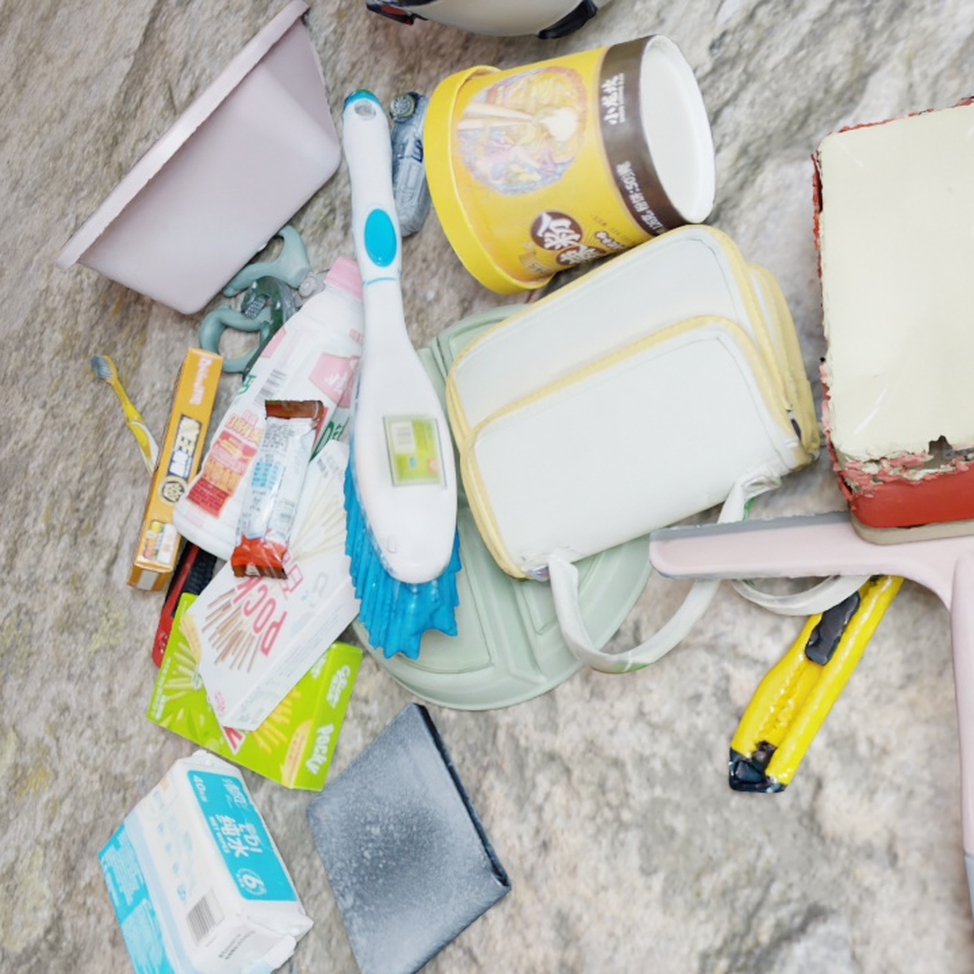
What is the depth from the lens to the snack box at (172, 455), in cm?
83.3
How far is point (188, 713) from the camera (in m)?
0.741
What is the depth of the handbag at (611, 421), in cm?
56.2
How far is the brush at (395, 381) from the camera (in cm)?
65.4
